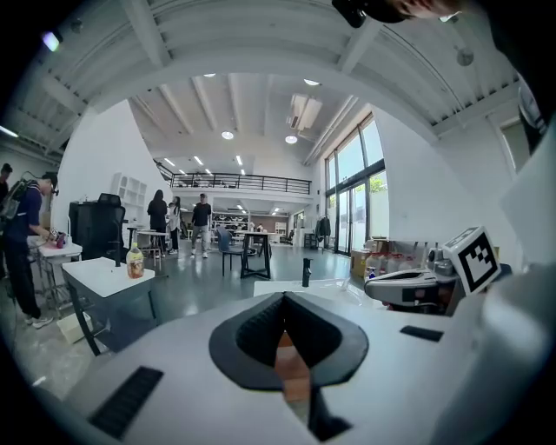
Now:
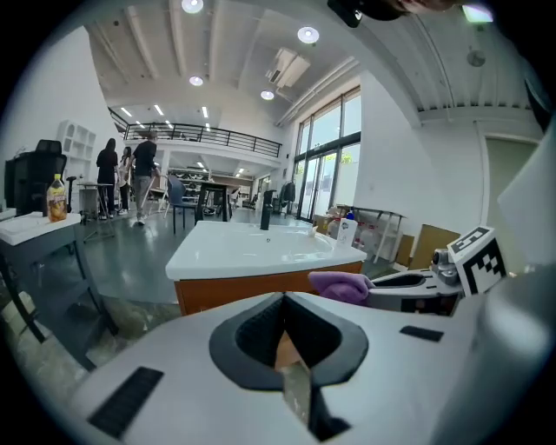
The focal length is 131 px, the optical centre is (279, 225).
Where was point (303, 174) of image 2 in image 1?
[336, 207]
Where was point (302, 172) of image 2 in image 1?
[335, 206]
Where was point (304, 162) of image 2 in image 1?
[335, 195]
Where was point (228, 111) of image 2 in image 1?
[260, 158]
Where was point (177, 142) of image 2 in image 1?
[218, 189]
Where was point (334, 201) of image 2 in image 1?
[370, 232]
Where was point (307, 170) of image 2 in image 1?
[339, 204]
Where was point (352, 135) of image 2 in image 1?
[376, 163]
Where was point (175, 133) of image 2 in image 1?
[215, 181]
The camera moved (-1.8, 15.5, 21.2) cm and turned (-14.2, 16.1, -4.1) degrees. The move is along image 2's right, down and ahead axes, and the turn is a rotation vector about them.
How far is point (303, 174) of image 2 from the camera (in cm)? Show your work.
In image 1: (336, 207)
Lens distortion: small
Without the rotation = (336, 207) rotated by (14.2, -16.1, 4.1) degrees = (300, 178)
Disparity in y = 178 − 174 = 4 px, too small to triangulate
Depth by eye ≈ 471.8 cm
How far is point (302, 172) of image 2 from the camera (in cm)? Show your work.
In image 1: (335, 206)
Lens distortion: small
Without the rotation = (335, 206) rotated by (14.2, -16.1, 4.1) degrees = (300, 176)
Disparity in y = 176 − 172 = 4 px, too small to triangulate
Depth by eye ≈ 484.6 cm
